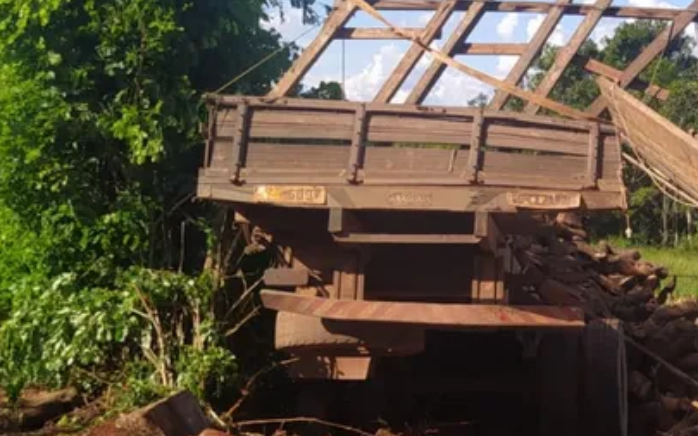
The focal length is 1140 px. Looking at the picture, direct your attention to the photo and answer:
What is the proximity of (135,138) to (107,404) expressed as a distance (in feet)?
5.23

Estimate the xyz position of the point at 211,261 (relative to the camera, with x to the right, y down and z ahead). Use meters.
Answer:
(-0.81, 0.26, 7.14)

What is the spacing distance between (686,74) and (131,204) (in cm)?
3047

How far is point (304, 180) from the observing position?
6266 mm

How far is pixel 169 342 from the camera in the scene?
6.85 meters

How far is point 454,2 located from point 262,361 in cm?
258

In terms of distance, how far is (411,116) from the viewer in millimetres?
6266

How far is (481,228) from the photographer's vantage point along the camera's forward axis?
19.2 ft

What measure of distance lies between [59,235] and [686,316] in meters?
5.43

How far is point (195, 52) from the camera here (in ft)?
24.1

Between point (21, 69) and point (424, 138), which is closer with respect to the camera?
point (424, 138)

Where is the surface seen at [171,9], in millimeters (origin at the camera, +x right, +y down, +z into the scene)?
(-1052, -1264, 7251)

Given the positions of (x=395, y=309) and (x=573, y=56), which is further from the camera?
(x=573, y=56)

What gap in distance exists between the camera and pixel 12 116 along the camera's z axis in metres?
7.25

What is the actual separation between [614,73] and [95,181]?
3.30m

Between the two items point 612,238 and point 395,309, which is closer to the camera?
point 395,309

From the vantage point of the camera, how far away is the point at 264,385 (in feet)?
23.8

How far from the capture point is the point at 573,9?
7.19m

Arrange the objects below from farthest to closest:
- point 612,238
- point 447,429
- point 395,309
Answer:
1. point 612,238
2. point 447,429
3. point 395,309

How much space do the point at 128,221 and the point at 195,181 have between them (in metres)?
0.46

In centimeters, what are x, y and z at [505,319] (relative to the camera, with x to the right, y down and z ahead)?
(81, 53, 588)

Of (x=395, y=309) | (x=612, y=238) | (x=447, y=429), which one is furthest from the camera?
(x=612, y=238)

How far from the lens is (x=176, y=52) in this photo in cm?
733
